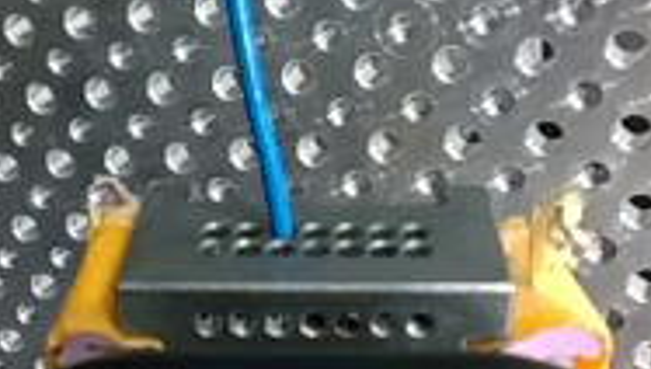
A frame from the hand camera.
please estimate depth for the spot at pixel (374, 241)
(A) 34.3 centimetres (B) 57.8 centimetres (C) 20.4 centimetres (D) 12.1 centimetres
D
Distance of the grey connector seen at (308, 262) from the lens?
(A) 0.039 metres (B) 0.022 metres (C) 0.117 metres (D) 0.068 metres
C
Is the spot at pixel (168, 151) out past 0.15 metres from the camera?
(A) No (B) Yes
B
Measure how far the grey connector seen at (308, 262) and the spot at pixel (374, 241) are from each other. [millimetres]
9 millimetres.
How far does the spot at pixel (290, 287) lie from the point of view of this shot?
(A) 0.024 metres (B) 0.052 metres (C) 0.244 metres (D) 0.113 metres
D
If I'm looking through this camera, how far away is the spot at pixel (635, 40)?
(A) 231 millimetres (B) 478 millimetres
A
